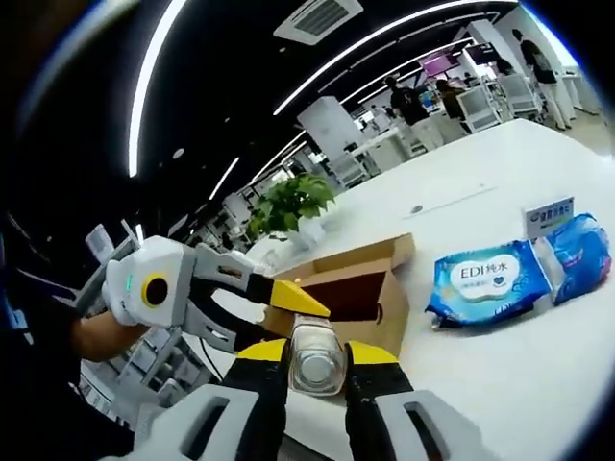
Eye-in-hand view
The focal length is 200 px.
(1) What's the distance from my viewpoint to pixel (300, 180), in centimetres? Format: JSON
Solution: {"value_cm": 77.1}
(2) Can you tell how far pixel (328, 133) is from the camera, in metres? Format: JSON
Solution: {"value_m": 5.012}
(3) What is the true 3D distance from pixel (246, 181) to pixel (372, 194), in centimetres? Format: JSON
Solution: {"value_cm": 544.1}
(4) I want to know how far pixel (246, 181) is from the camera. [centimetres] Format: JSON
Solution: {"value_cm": 552.0}
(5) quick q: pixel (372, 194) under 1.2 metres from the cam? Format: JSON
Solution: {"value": true}
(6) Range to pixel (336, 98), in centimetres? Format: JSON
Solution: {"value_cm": 494.9}
